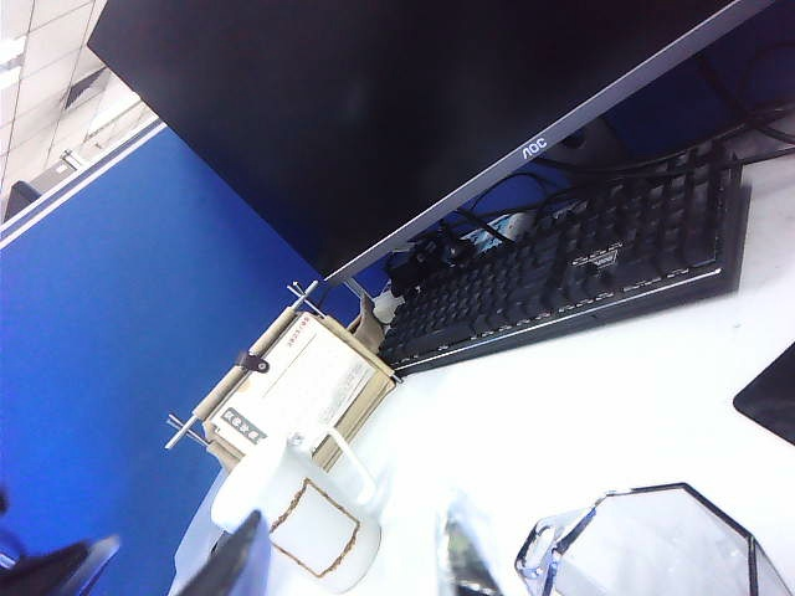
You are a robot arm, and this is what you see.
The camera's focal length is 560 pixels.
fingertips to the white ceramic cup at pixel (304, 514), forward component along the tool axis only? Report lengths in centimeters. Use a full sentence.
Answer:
Along the gripper's pointing direction, the white ceramic cup at pixel (304, 514) lies ahead of the fingertips by 21.9 cm.
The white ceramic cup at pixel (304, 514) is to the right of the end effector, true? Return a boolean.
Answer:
False
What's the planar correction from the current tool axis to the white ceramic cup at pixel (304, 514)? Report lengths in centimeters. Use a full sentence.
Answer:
In the gripper's own frame, pointing the fingers straight at the white ceramic cup at pixel (304, 514) calls for a shift of 7.2 cm left and 28.8 cm down.
